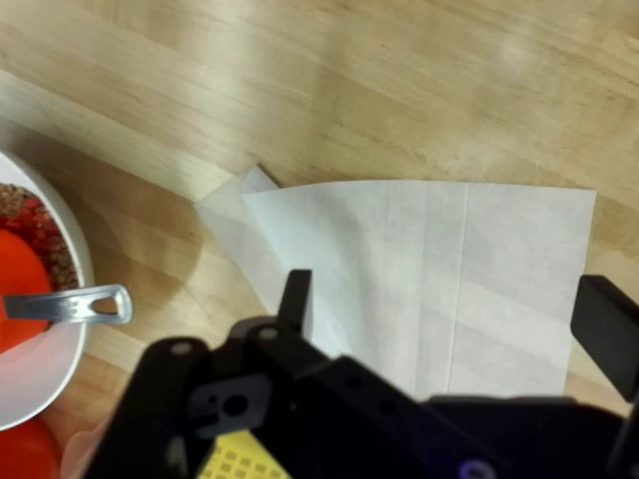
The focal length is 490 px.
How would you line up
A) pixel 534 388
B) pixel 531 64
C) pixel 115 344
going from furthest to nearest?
1. pixel 115 344
2. pixel 534 388
3. pixel 531 64

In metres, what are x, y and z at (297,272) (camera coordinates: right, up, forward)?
(-0.007, -0.010, 0.152)

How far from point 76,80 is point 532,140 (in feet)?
0.889

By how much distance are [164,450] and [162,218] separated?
253 mm

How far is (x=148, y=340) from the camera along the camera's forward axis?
13.53 inches

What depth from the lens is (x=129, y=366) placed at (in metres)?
0.352

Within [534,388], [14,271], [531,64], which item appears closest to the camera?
[531,64]

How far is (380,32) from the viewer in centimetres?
27.0

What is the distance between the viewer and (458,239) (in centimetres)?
28.9

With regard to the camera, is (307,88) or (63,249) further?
(63,249)

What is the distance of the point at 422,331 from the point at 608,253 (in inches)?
4.75

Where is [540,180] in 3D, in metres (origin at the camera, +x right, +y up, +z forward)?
(0.127, 0.034, 0.273)

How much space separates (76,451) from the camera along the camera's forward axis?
0.365m

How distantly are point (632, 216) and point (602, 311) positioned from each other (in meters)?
0.167

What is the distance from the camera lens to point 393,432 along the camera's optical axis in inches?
3.04

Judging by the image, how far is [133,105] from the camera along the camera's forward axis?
304mm

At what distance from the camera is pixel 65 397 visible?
0.368 metres

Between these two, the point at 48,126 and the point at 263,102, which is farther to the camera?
the point at 48,126

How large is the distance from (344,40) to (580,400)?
265mm

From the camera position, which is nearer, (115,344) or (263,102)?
(263,102)

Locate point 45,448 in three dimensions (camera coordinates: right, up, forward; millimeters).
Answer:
(-191, -147, 360)

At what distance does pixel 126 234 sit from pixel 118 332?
71 mm

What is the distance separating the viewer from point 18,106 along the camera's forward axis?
0.317 m
